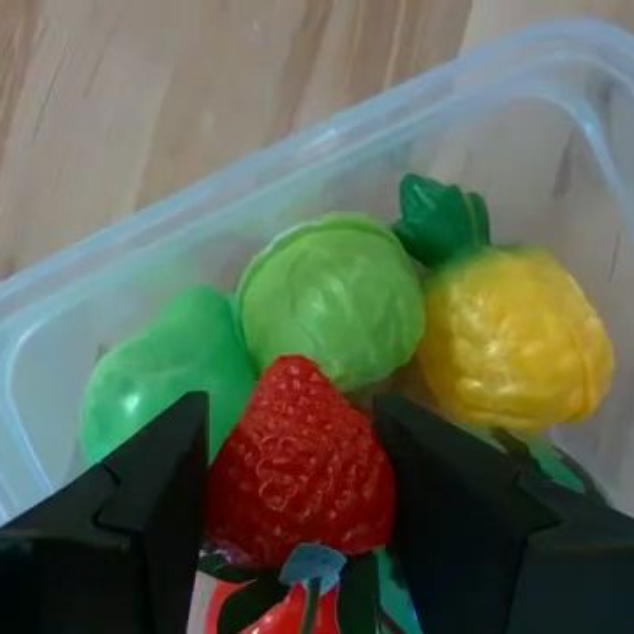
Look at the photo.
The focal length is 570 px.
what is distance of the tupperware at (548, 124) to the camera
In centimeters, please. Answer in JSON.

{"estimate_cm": 19.2}

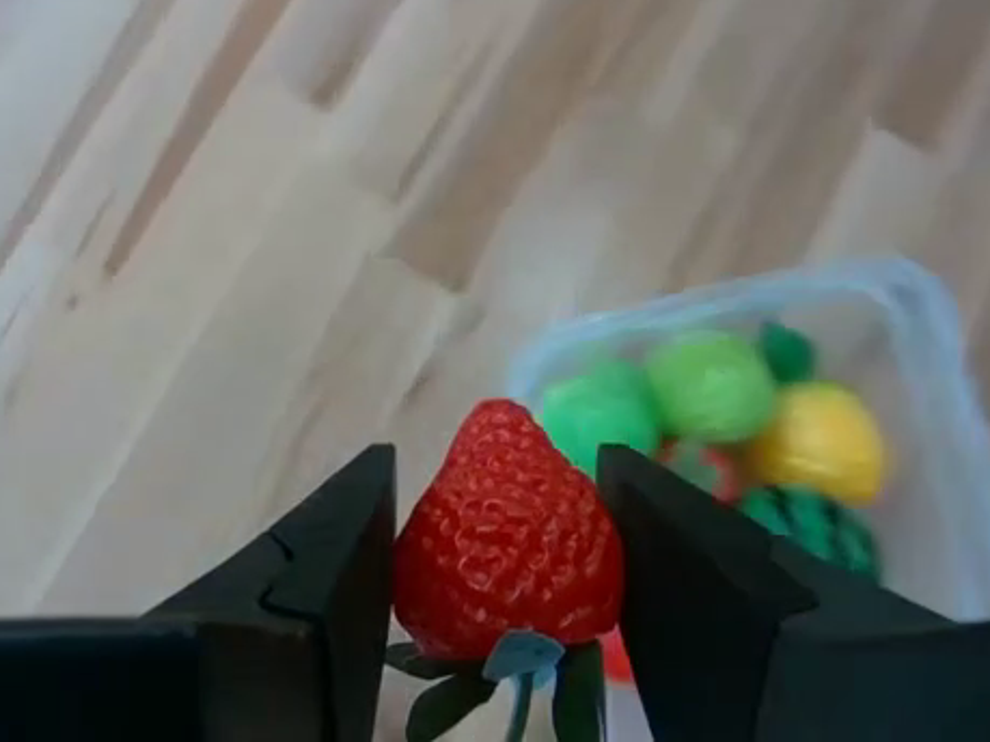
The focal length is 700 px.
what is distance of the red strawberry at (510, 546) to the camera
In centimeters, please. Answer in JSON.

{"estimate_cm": 8.8}

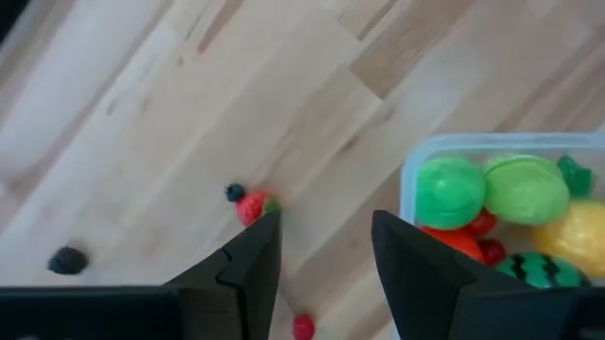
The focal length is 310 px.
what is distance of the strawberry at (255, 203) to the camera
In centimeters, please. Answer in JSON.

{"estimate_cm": 24.1}

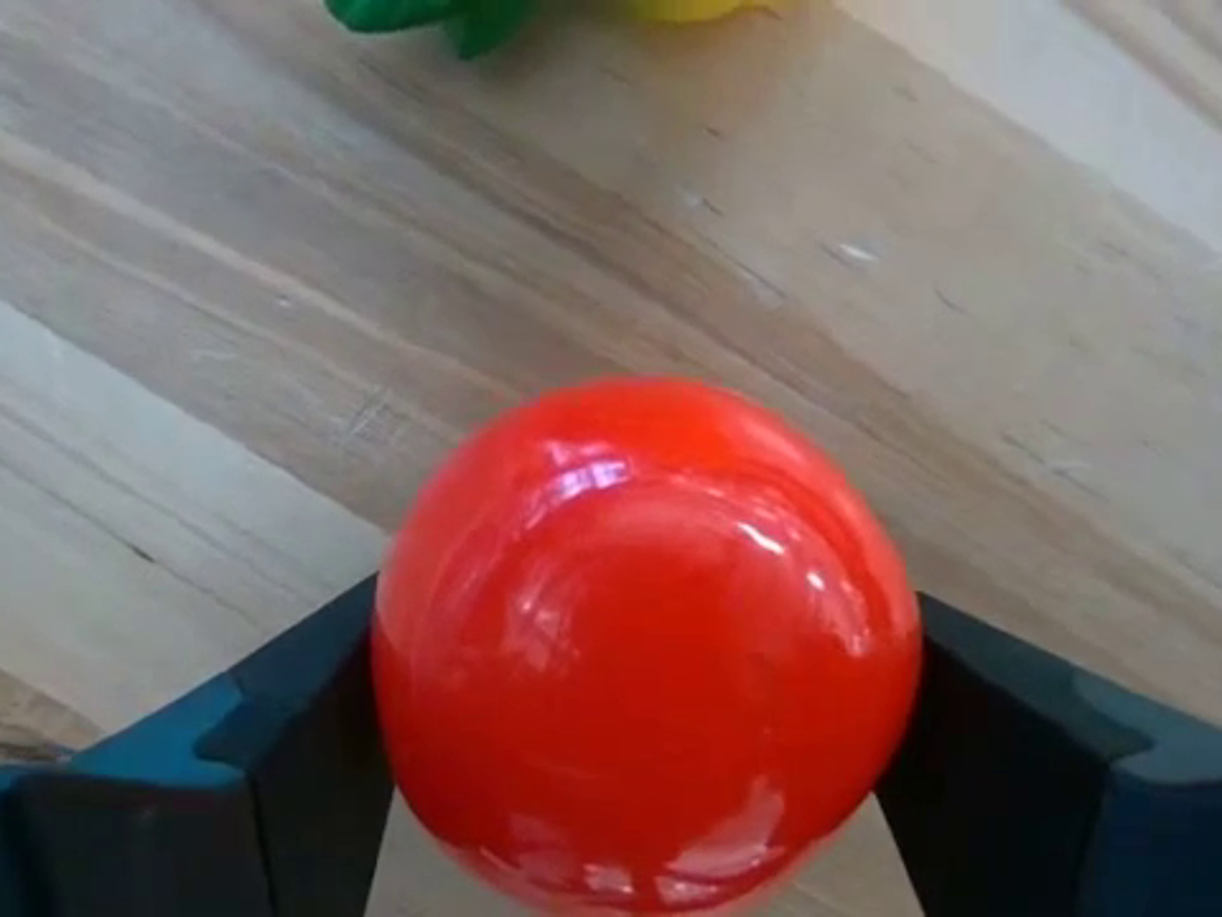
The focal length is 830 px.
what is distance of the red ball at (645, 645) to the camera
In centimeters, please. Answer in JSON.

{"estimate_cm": 7.3}

